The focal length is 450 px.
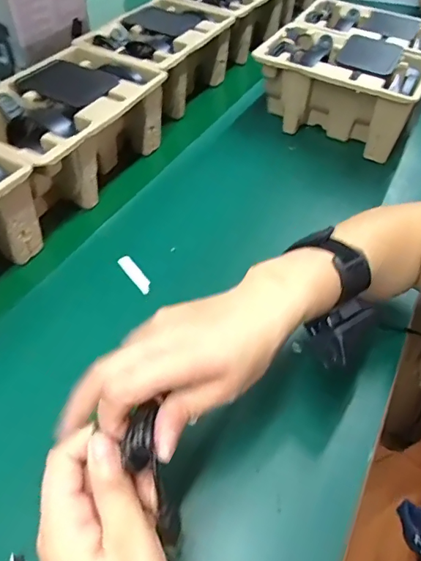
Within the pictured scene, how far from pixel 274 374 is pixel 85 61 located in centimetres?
45.2

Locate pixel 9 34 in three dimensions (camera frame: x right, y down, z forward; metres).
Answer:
(-0.278, -0.346, 0.631)

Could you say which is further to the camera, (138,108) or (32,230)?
(138,108)

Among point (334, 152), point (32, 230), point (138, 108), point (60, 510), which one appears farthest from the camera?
point (334, 152)

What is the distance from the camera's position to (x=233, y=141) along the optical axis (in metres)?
0.651

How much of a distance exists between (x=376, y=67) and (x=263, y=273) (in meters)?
0.438

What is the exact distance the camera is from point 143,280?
1.543 ft

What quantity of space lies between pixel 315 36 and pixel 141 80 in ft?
0.894

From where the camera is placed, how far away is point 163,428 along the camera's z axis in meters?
0.259

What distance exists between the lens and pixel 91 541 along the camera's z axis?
0.231 metres

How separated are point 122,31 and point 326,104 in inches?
12.60

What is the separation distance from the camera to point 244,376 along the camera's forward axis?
0.266 metres

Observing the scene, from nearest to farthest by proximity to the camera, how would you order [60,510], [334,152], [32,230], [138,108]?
[60,510]
[32,230]
[138,108]
[334,152]

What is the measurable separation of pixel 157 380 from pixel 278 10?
2.908ft

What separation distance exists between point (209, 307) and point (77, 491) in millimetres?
121

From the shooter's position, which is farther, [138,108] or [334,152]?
[334,152]

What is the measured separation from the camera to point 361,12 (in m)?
0.696

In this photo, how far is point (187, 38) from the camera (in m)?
0.622

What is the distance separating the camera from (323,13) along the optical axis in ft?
2.286

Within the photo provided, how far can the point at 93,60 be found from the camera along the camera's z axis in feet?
1.892

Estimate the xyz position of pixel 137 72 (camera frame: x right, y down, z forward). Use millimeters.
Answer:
(-92, -269, 566)

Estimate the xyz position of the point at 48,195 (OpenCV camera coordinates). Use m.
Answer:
(-0.182, -0.099, 0.526)
